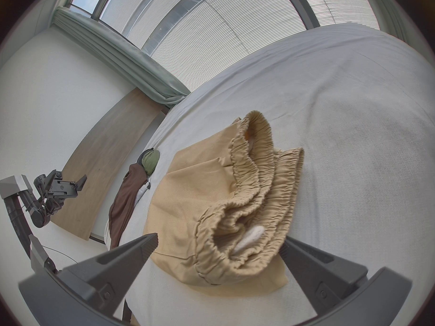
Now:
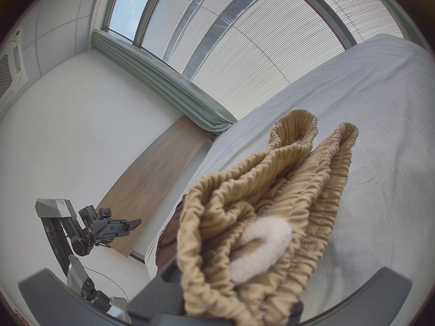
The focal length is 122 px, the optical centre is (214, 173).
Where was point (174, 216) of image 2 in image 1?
[122, 186]
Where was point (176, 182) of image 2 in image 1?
[128, 156]
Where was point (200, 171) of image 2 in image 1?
[149, 144]
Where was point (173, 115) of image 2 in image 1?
[125, 88]
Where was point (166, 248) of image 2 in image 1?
[117, 219]
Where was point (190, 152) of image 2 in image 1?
[141, 125]
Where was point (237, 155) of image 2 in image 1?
[180, 121]
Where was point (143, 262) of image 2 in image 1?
[103, 242]
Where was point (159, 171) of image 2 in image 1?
[109, 147]
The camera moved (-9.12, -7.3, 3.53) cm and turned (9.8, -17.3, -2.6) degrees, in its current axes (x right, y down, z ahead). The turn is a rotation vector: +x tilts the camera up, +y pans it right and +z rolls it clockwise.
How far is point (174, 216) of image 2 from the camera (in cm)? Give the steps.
Match in image 1: (122, 186)
Lens distortion: too large to triangulate
Depth by eye ≈ 58.9 cm
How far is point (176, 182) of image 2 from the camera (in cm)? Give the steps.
Match in image 1: (128, 156)
Lens distortion: too large to triangulate
Depth by eye ≈ 107.0 cm
